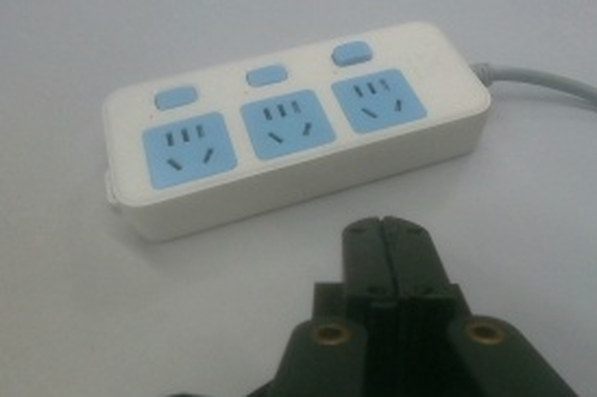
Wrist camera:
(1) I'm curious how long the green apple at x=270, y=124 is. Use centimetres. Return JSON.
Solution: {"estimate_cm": null}
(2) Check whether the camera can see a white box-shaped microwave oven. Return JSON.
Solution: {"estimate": false}
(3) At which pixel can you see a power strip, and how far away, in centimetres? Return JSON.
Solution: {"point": [293, 127], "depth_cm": 20.2}
